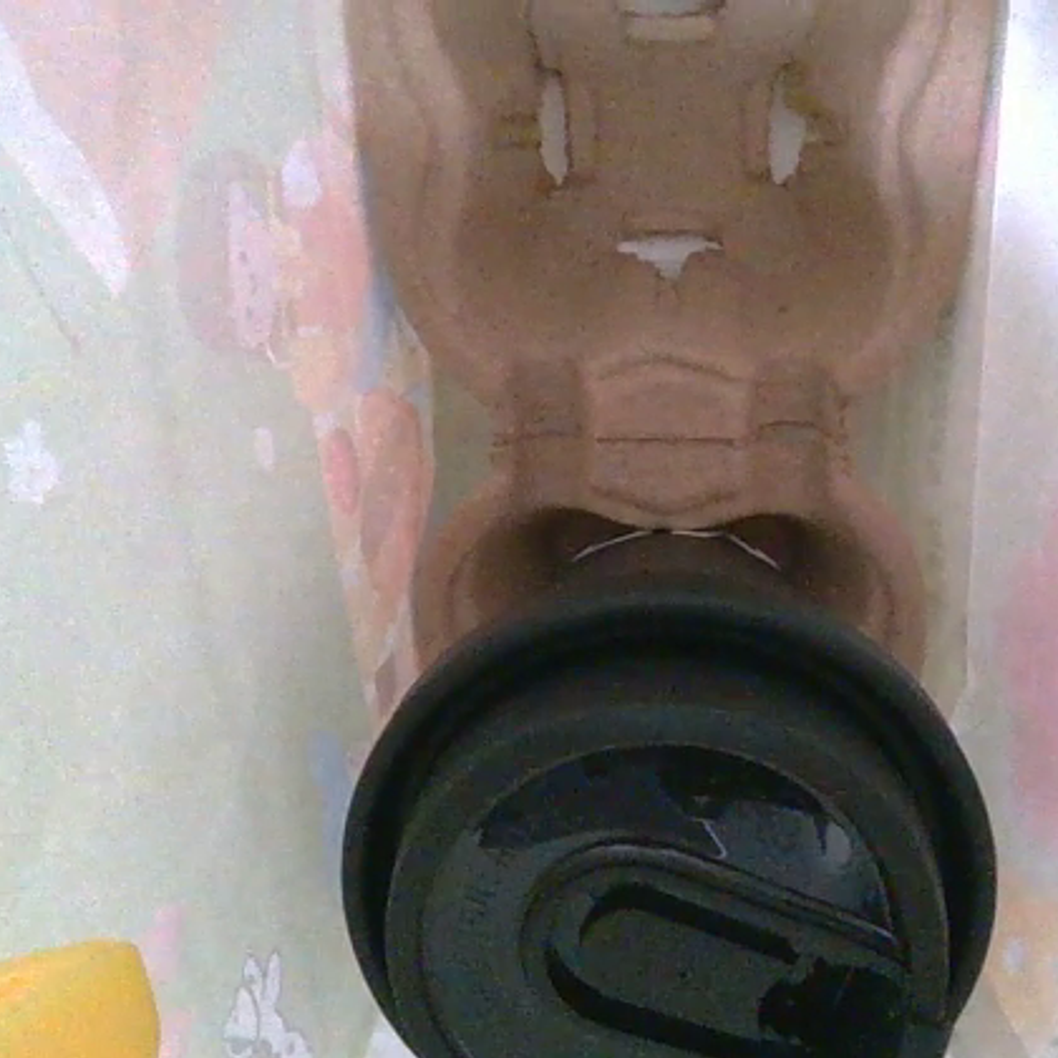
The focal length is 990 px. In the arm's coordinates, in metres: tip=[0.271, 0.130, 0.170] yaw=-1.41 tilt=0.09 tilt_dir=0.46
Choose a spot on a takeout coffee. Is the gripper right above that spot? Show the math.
Takeout coffee: pixel (673, 905)
Going straight down, the gripper lands at: (647, 838)
Gap right in the picture ≈ 0.004 m
Gap up in the picture ≈ -0.009 m
Picture right, in the arm's axes = (cos(yaw), sin(yaw)) = (cos(-1.41), sin(-1.41)) = (0.160, -0.987)
Picture up, in the arm's axes = (-sin(yaw), cos(yaw)) = (0.987, 0.160)
Move = gap right × picture right + gap up × picture up = 0.004 × (0.160, -0.987) + (-0.009) × (0.987, 0.160) = (-0.008, -0.005) m
Target = tip + move = (0.271, 0.130) + (-0.008, -0.005) = (0.263, 0.125) m
Distance to move = √((-0.008)² + (-0.005)²) = 0.009 m
Lined up (within 0.02 m)? 0.009 < 0.02, so yes
